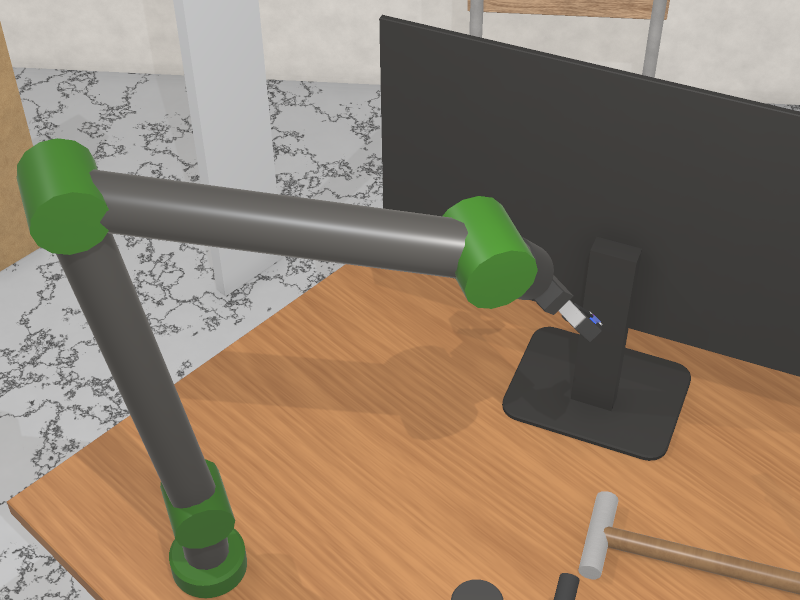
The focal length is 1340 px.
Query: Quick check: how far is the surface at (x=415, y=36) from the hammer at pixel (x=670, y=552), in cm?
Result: approx. 67 cm
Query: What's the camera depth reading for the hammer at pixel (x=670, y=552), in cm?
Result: approx. 158 cm
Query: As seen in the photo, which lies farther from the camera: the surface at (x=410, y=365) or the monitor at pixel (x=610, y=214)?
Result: the surface at (x=410, y=365)
